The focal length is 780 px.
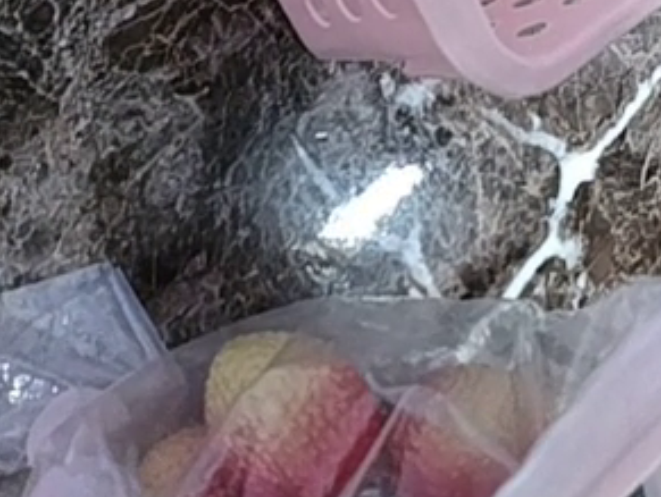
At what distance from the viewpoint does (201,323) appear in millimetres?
195

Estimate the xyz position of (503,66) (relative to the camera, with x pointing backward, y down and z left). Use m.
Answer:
(-0.123, -0.030, -0.028)

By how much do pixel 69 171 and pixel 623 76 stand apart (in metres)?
0.181

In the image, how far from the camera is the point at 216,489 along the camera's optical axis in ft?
0.502

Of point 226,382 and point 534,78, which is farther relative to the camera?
point 226,382

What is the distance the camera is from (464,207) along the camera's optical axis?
22.7 centimetres

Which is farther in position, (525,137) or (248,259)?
(525,137)

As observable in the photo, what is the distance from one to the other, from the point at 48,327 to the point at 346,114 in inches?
3.67

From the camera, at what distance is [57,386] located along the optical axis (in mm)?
169

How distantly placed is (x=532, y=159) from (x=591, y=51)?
107 mm

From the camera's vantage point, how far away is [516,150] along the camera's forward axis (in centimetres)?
23.3

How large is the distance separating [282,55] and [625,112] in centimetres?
12.7

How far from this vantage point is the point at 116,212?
0.181m

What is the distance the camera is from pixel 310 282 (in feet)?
0.681

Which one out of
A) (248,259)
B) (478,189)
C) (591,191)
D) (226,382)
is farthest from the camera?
(591,191)

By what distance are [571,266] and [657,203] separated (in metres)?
0.048

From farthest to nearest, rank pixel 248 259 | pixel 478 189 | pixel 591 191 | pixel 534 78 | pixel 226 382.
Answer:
pixel 591 191 → pixel 478 189 → pixel 248 259 → pixel 226 382 → pixel 534 78

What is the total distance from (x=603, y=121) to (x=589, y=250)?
0.044 metres

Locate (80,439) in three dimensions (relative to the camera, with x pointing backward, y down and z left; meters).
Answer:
(-0.161, 0.041, 0.055)

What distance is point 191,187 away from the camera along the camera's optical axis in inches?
7.44

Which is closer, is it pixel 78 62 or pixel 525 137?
pixel 78 62

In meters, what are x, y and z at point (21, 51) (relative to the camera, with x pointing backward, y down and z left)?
(-0.165, -0.045, 0.071)

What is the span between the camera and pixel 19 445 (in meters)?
0.163
